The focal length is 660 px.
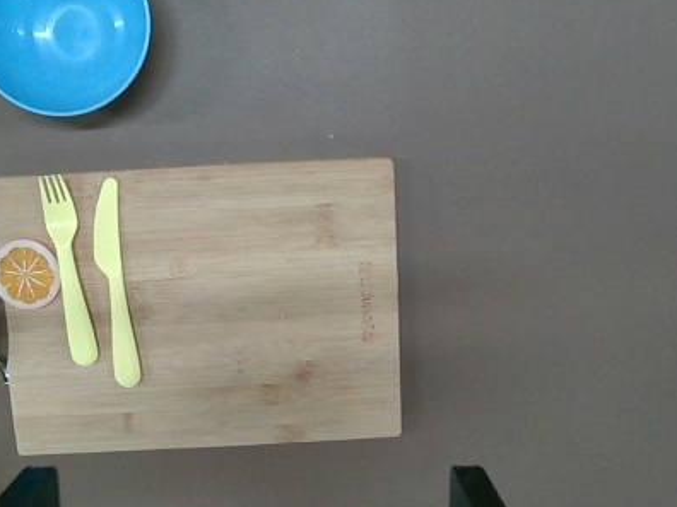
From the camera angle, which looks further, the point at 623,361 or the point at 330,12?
the point at 623,361

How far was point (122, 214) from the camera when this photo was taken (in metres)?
0.526

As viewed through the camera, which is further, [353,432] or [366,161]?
[353,432]

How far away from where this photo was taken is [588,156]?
0.561 m

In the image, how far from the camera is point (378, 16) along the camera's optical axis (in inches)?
20.80

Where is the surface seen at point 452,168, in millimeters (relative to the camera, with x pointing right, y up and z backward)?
(94, 71, -554)

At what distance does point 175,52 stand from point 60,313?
9.22 inches

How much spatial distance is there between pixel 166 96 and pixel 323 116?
129 mm

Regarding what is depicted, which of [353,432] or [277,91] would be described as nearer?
[277,91]

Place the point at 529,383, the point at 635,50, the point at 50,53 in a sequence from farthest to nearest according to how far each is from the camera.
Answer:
the point at 529,383
the point at 635,50
the point at 50,53

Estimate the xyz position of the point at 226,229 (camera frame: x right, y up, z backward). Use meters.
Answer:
(-0.091, 0.020, -0.535)

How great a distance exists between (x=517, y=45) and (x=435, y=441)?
1.130ft

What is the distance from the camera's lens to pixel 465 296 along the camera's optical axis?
1.881 ft

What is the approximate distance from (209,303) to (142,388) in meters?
0.094

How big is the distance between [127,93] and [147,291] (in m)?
0.163

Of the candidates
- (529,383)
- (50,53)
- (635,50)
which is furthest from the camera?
(529,383)

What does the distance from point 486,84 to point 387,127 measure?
88 mm

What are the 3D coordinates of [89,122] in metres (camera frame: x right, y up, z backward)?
(-0.203, 0.107, -0.524)

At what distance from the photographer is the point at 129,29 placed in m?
0.496

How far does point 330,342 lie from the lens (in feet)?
1.833

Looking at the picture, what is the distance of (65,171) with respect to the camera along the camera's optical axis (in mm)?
529

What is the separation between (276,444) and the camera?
58.3cm

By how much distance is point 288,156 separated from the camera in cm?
54.2
